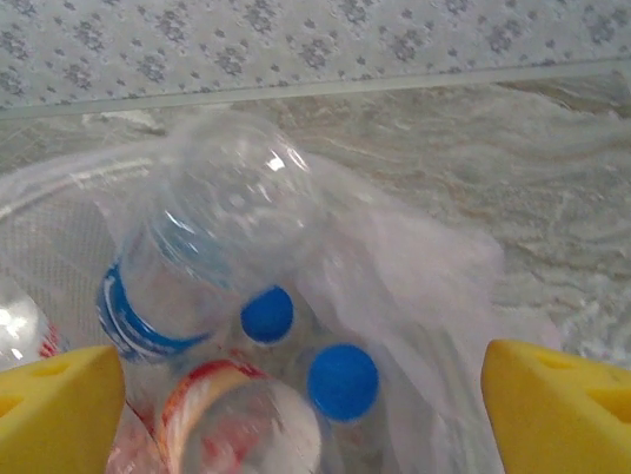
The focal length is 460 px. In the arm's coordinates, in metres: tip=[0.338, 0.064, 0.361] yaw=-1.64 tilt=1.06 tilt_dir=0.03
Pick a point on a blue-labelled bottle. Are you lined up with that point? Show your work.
Blue-labelled bottle: at (161, 291)
Spot straight below the gripper: (379, 473)
Gap right in the image ≈ -0.077 m
Gap up in the image ≈ 0.056 m
Image right, in the arm's axes = (cos(yaw), sin(yaw)) = (cos(-1.64), sin(-1.64)) = (-0.069, -0.998)
Image up, in the arm's axes = (-sin(yaw), cos(yaw)) = (0.998, -0.069)
Move = gap right · image right + gap up · image up = -0.077 · (-0.069, -0.998) + 0.056 · (0.998, -0.069) = (0.061, 0.073) m
Goal = tip + move = (0.338, 0.064) + (0.061, 0.073) = (0.399, 0.137) m
Length of the move = √(0.061² + 0.073²) = 0.095 m
Lined up (within 0.02 m)? 0.095 ≥ 0.02, so no
